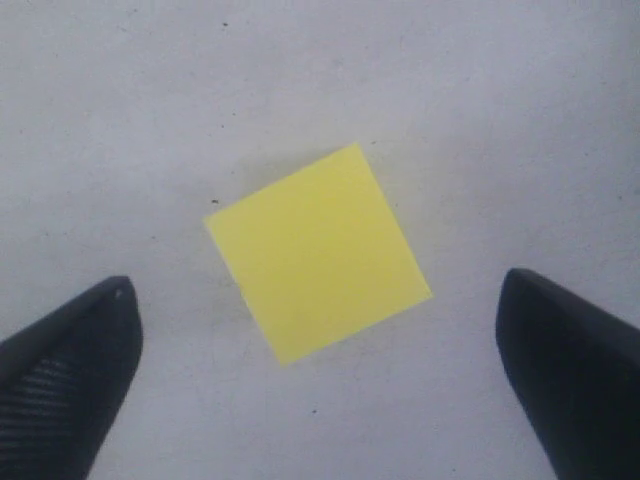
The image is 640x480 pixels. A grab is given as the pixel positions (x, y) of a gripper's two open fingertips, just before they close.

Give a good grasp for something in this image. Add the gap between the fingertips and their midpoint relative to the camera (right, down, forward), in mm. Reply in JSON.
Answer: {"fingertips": [[232, 289], [414, 200]], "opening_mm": 82, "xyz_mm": [4, 11, 195]}

